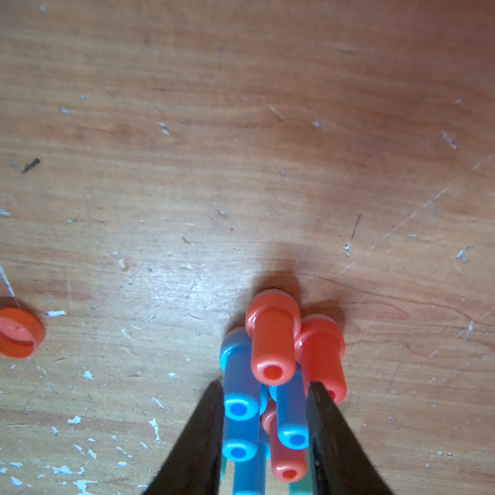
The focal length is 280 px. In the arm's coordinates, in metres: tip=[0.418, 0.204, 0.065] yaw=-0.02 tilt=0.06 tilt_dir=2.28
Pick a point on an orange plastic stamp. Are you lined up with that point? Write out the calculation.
Orange plastic stamp: pixel (273, 320)
Going straight down, the gripper lands at: (269, 368)
Error right in the image ≈ 0.001 m
Error up in the image ≈ 0.008 m
Image right, in the arm's axes = (cos(yaw), sin(yaw)) = (cos(-0.02), sin(-0.02)) = (1.000, -0.020)
Image up, in the arm's axes = (-sin(yaw), cos(yaw)) = (0.020, 1.000)
Move = error right × image right + error up × image up = 0.001 × (1.000, -0.020) + 0.008 × (0.020, 1.000) = (0.001, 0.008) m
New position = tip + move = (0.418, 0.204) + (0.001, 0.008) = (0.419, 0.212) m
Length of the move = √(0.001² + 0.008²) = 0.008 m
Lined up (within 0.02 m)? 0.008 < 0.02, so yes
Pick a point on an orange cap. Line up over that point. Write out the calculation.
Orange cap: pixel (15, 334)
Going straight down, the gripper lands at: (269, 368)
Error right in the image ≈ -0.139 m
Error up in the image ≈ -0.020 m, after correcting for the viewing angle (in raw pixels, the point is above the landing spot)
Image right, in the arm's axes = (cos(yaw), sin(yaw)) = (cos(-0.02), sin(-0.02)) = (1.000, -0.020)
Image up, in the arm's axes = (-sin(yaw), cos(yaw)) = (0.020, 1.000)
Move = error right × image right + error up × image up = -0.139 × (1.000, -0.020) + (-0.020) × (0.020, 1.000) = (-0.139, -0.017) m
New position = tip + move = (0.418, 0.204) + (-0.139, -0.017) = (0.279, 0.187) m
Length of the move = √((-0.139)² + (-0.017)²) = 0.140 m
Lined up before moving (within 0.02 m)? 0.140 ≥ 0.02, so no
